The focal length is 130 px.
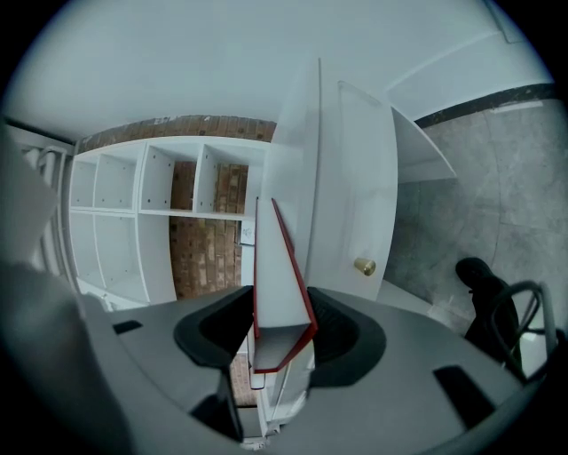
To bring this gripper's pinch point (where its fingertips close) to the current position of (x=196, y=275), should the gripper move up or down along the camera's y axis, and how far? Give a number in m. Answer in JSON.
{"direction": "down", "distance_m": 0.271}

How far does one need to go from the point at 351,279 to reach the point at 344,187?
0.120 metres

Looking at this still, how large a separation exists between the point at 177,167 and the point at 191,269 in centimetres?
62.2

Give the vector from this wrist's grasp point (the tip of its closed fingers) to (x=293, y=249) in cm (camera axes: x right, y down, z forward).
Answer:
(2.0, -2.6, 3.1)

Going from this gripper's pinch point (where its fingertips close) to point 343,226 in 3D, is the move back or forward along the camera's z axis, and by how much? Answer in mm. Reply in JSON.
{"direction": "forward", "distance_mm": 40}

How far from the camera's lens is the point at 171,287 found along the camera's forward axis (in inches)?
24.42

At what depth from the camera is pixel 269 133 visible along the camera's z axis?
0.738 metres

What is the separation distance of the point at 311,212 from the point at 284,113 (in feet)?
0.802

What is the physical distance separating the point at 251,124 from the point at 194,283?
1055 millimetres

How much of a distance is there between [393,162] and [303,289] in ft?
0.717

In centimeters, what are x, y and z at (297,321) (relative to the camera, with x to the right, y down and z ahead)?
(1.0, 6.0, 7.2)

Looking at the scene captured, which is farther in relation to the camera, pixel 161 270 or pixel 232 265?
pixel 232 265

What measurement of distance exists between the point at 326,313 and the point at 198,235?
0.826 metres

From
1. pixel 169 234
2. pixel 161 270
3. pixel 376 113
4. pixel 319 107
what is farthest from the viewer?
pixel 169 234

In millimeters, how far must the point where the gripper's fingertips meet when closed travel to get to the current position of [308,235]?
61

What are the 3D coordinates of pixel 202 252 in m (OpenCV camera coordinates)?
(-0.469, 0.176, 0.734)

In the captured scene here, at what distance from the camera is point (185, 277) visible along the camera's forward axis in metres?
0.721

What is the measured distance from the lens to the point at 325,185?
134 mm

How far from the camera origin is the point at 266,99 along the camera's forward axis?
53.5 centimetres

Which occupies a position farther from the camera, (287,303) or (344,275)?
(344,275)

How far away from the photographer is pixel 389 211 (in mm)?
164

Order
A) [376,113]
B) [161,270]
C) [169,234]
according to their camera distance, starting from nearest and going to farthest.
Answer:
[376,113] < [161,270] < [169,234]

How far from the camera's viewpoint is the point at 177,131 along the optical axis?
615 millimetres

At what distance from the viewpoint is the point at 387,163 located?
0.509 feet

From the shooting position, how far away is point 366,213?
0.504 feet

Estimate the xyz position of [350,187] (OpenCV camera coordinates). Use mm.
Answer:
(80, -42, 143)

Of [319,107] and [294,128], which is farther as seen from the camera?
[294,128]
